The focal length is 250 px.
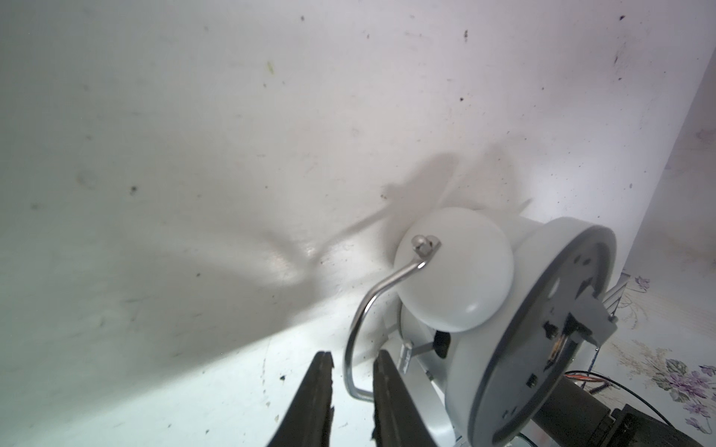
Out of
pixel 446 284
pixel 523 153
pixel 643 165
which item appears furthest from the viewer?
pixel 643 165

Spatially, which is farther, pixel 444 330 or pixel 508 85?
pixel 508 85

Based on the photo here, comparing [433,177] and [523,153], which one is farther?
[523,153]

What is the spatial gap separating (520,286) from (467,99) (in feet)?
0.26

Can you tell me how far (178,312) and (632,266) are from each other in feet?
2.25

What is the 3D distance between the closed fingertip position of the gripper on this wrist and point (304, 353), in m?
0.03

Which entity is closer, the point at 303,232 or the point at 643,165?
the point at 303,232

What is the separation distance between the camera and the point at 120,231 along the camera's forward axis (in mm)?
68

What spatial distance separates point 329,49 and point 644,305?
2.268 ft

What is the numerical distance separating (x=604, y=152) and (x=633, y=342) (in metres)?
0.50

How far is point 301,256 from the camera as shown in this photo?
9.9 cm

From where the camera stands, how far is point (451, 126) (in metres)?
0.12

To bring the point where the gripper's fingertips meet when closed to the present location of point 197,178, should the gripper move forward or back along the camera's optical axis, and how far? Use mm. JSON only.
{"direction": "back", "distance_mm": 22}

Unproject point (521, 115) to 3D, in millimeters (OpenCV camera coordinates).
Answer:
(94, -55, 140)

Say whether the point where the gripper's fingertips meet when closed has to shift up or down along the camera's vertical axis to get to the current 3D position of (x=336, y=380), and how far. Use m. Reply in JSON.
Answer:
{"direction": "down", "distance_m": 0.030}

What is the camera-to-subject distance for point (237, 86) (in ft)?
0.23

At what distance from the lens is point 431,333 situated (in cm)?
11.9

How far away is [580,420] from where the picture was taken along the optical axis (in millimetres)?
264

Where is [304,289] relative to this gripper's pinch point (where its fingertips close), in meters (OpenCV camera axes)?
(-0.021, -0.023, 0.011)

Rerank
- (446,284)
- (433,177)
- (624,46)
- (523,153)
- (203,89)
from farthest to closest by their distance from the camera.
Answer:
1. (624,46)
2. (523,153)
3. (433,177)
4. (446,284)
5. (203,89)

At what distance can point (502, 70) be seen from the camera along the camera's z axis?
4.78 inches

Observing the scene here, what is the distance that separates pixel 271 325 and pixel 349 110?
84 mm

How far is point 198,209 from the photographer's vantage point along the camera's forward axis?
0.249 ft

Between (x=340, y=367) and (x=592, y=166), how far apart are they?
0.26 metres

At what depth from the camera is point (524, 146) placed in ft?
0.50

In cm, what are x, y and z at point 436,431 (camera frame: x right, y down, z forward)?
(3.6, 8.6, 10.9)

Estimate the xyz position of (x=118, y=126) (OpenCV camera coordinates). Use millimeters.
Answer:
(-58, -22, 61)
